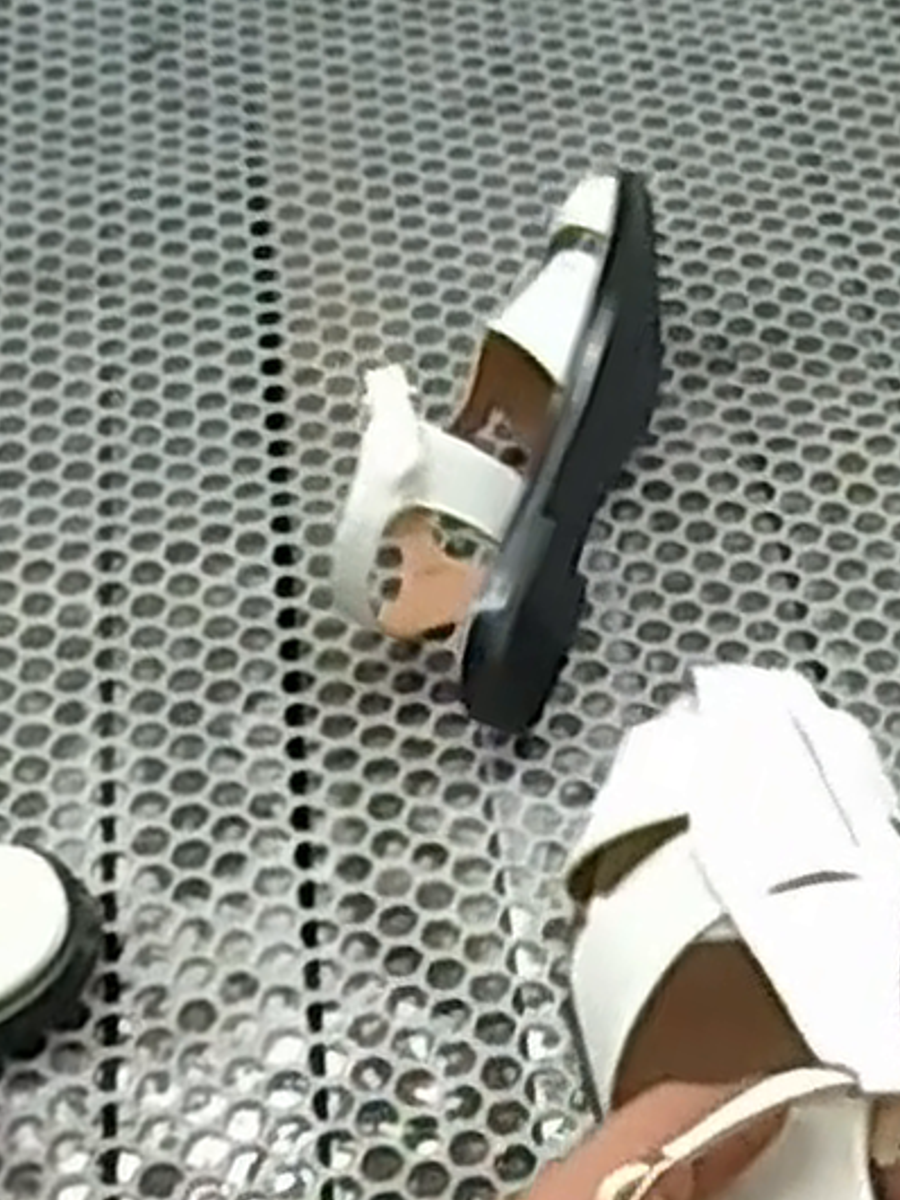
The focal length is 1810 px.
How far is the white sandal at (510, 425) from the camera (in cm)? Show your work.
Opposite edges: (642, 175), (460, 696)
Actual size ≈ 20.8 cm
Apparent size = √((642 - 460)² + (696 - 175)²) = 552 px
Depth = focal length × actual size / apparent size = 1810 × 20.8 / 552 = 68.2 cm
